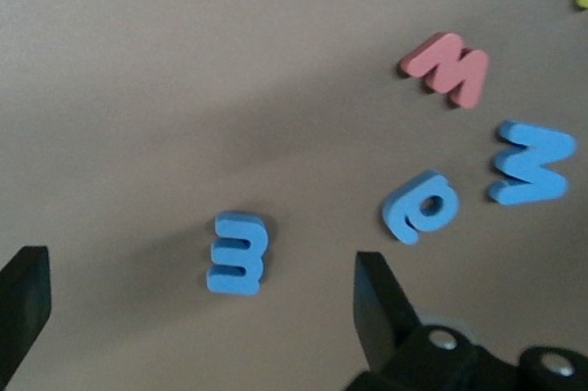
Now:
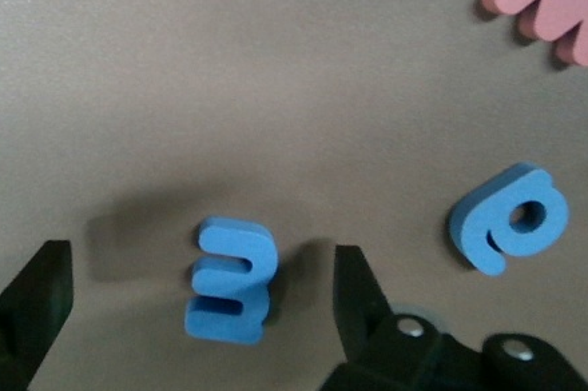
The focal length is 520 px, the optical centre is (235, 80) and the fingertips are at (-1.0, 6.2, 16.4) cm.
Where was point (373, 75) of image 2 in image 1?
[328, 115]
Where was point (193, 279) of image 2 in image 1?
[211, 254]
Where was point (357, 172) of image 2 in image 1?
[319, 179]
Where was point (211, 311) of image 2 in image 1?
[224, 274]
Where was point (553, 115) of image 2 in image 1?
[449, 138]
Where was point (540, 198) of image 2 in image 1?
[440, 193]
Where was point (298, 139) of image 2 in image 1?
[280, 160]
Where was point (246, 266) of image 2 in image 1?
[247, 244]
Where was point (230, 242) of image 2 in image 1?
[236, 229]
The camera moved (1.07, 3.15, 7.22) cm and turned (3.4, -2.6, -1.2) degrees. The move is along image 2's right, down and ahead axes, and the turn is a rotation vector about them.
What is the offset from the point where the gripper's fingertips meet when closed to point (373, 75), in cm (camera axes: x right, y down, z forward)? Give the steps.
In image 1: (328, 115)
Lens distortion: small
Corrected for the turn = (328, 115) rotated by (-3.4, 2.6, 1.2) degrees = (352, 149)
Shift in y = 149 - 75 = 74 px
Pixels from centre = 149 - 80 = 69 px
Depth = (focal length * move down - pixels from centre * move ahead) / shift = (520 * 3.15 - 69 * 7.22) / 74 = (1638 - 498.18) / 74 = 1139.82 / 74 = 15.4 cm
Right of the camera = (x - centre x) * depth / focal length = (373 - 235) * 15.4 / 520 = 4.1 cm
Down from the camera = (y - centre y) * depth / focal length = (75 - 80) * 15.4 / 520 = -0.1 cm
From the fingertips = (right, down, depth) - fingertips = (4.1, -0.1, 15.4) - (-1.0, 6.2, 16.4) = (5.1, -6.3, -1.0) cm
Between the fingers? no
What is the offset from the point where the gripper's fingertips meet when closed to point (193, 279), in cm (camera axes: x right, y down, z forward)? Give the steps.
In image 1: (211, 254)
Lens distortion: small
Corrected for the turn = (211, 254) rotated by (-3.4, 2.6, 1.2) degrees = (230, 289)
Shift in x = 230 - 193 = 37 px
Pixels from centre = 230 - 235 = -5 px
Depth = (focal length * move right - pixels from centre * move ahead) / shift = (520 * 1.07 - (-5) * 7.22) / 37 = (556.4 - (-36.1)) / 37 = 592.5 / 37 = 16.0 cm
Right of the camera = (x - centre x) * depth / focal length = (193 - 235) * 16.0 / 520 = -1.3 cm
Down from the camera = (y - centre y) * depth / focal length = (279 - 80) * 16.0 / 520 = 6.1 cm
From the fingertips = (right, down, depth) - fingertips = (-1.3, 6.1, 16.0) - (-1.0, 6.2, 16.4) = (-0.3, -0.1, -0.4) cm
Between the fingers? yes
